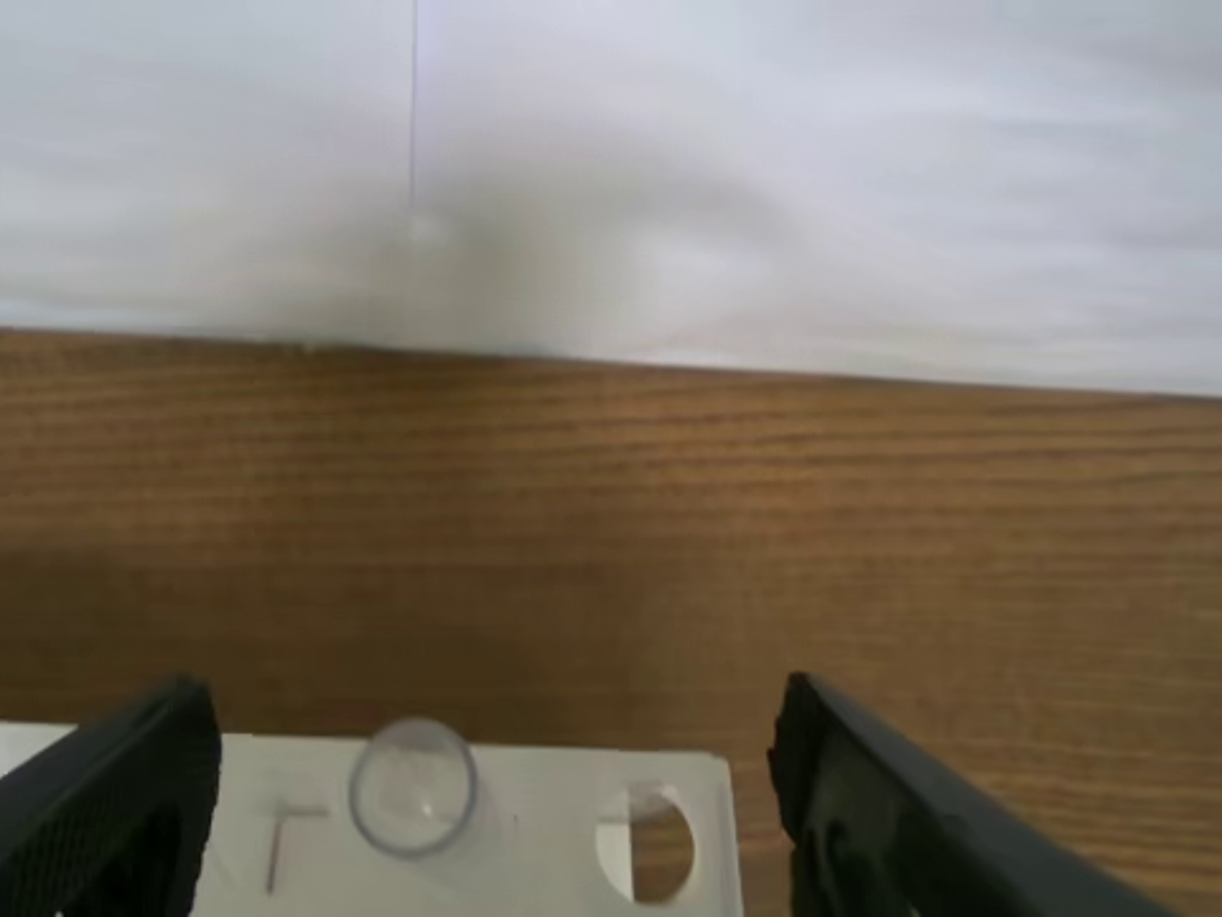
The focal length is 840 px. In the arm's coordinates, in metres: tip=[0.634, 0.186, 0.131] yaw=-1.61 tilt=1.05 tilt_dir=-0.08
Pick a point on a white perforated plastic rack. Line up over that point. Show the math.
White perforated plastic rack: pixel (538, 857)
Where the gripper would land: (470, 796)
Offset right in the picture ≈ 0.012 m
Offset up in the picture ≈ -0.010 m
Picture right, in the arm's axes = (cos(yaw), sin(yaw)) = (cos(-1.61), sin(-1.61)) = (-0.039, -0.999)
Picture up, in the arm's axes = (-sin(yaw), cos(yaw)) = (0.999, -0.039)
Move = offset right × picture right + offset up × picture up = 0.012 × (-0.039, -0.999) + (-0.010) × (0.999, -0.039) = (-0.010, -0.012) m
New position = tip + move = (0.634, 0.186) + (-0.010, -0.012) = (0.624, 0.174) m
Distance to move = √((-0.010)² + (-0.012)²) = 0.016 m
Lined up before moving (within 0.02 m)? 0.016 < 0.02, so yes
